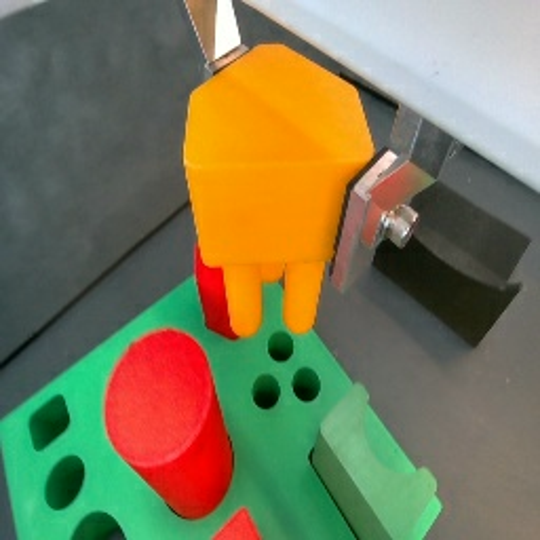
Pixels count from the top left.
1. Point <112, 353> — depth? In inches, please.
Roughly 10.7 inches from the viewpoint.
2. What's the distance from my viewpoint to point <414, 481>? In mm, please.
I'd estimate 177 millimetres.
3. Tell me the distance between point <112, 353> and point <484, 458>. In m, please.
I get 0.318 metres.
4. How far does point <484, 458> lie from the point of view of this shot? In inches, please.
That's 10.8 inches.
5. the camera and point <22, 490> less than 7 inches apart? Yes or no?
no
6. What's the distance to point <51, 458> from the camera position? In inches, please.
The depth is 9.2 inches.
